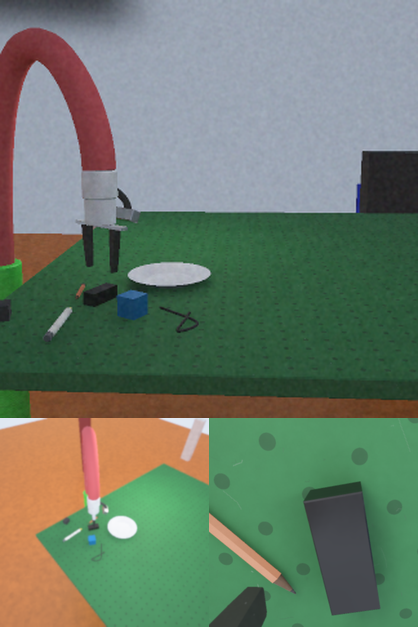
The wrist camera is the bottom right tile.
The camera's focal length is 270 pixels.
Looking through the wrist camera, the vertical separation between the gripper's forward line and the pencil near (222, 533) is 0.7 cm up.
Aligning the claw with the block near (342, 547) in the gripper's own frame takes 0.5 cm left and 0.6 cm up.
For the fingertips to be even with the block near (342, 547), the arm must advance 3.6 cm.
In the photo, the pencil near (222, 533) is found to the left of the gripper.
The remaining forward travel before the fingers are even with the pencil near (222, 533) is 5.2 cm.
